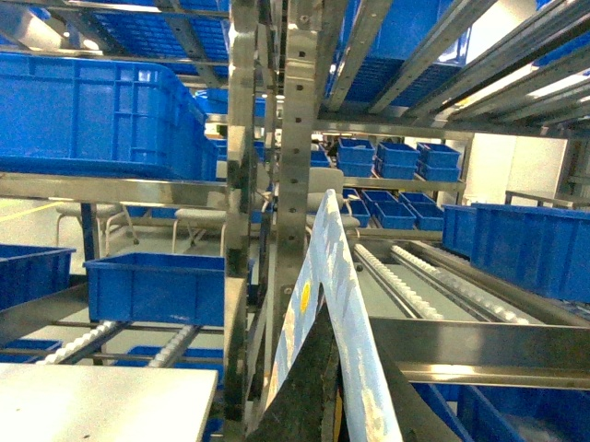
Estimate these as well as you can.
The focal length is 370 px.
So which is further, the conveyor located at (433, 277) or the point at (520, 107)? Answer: The point at (520, 107)
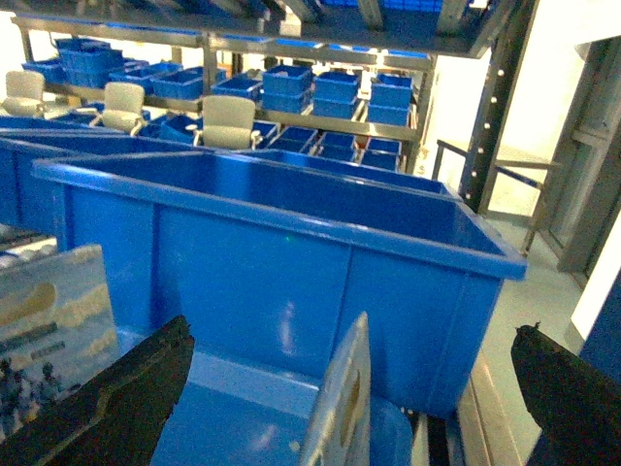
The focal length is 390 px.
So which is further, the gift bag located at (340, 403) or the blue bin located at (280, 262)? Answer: The blue bin
